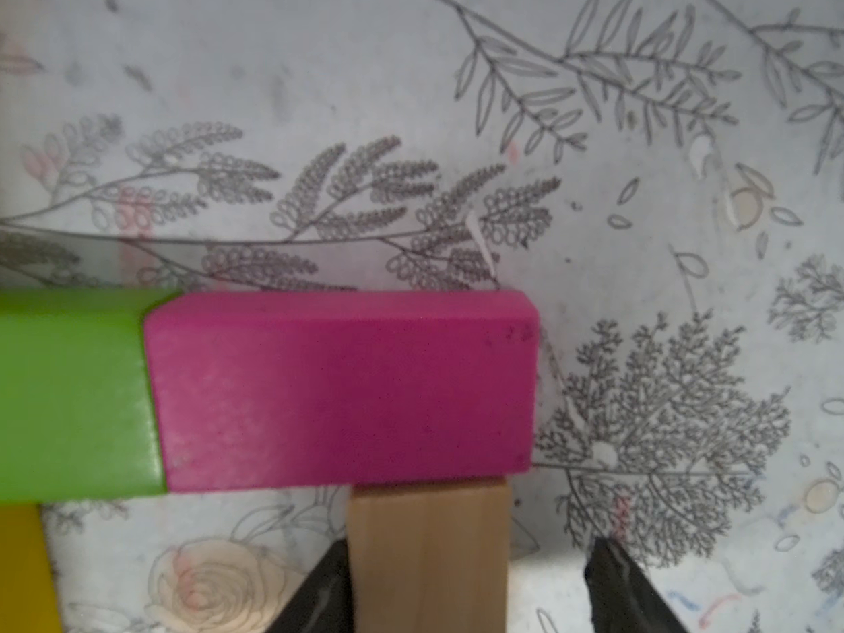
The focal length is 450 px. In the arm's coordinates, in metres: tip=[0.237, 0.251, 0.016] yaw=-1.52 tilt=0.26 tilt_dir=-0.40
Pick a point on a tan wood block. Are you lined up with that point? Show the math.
Tan wood block: at (424, 532)
Where the gripper would land: (477, 564)
Gap right in the image ≈ -0.010 m
Gap up in the image ≈ 0.016 m
Image right, in the arm's axes = (cos(yaw), sin(yaw)) = (cos(-1.52), sin(-1.52)) = (0.051, -0.999)
Image up, in the arm's axes = (-sin(yaw), cos(yaw)) = (0.999, 0.051)
Move = gap right · image right + gap up · image up = -0.010 · (0.051, -0.999) + 0.016 · (0.999, 0.051) = (0.015, 0.011) m
New position = tip + move = (0.237, 0.251) + (0.015, 0.011) = (0.252, 0.262) m
Distance to move = √(0.015² + 0.011²) = 0.019 m
Lined up (within 0.02 m)? 0.019 < 0.02, so yes
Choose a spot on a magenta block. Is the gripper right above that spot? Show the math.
Magenta block: at (308, 388)
Where the gripper would land: (477, 564)
Gap right in the image ≈ -0.028 m
Gap up in the image ≈ 0.042 m
Image right, in the arm's axes = (cos(yaw), sin(yaw)) = (cos(-1.52), sin(-1.52)) = (0.051, -0.999)
Image up, in the arm's axes = (-sin(yaw), cos(yaw)) = (0.999, 0.051)
Move = gap right · image right + gap up · image up = -0.028 · (0.051, -0.999) + 0.042 · (0.999, 0.051) = (0.041, 0.030) m
New position = tip + move = (0.237, 0.251) + (0.041, 0.030) = (0.278, 0.281) m
Distance to move = √(0.041² + 0.030²) = 0.051 m
Lined up (within 0.02 m)? 0.051 ≥ 0.02, so no
